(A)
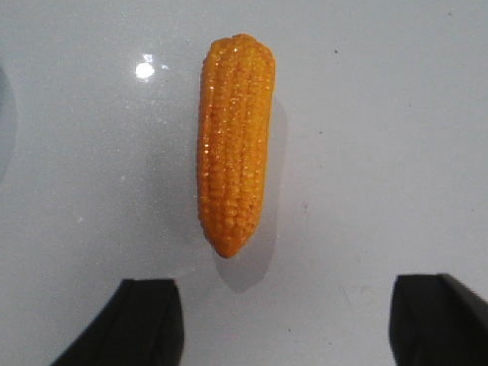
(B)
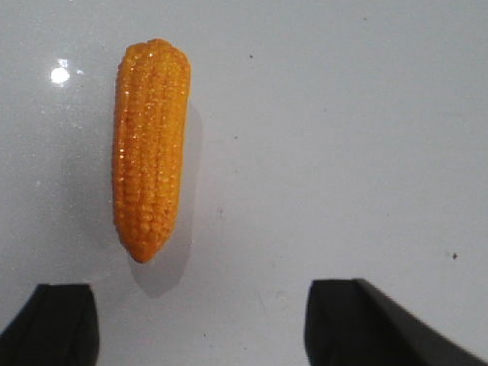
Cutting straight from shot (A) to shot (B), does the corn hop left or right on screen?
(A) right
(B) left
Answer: B
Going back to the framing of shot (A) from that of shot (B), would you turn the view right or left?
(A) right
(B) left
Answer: B
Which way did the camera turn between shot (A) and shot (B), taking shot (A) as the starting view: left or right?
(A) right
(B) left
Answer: A
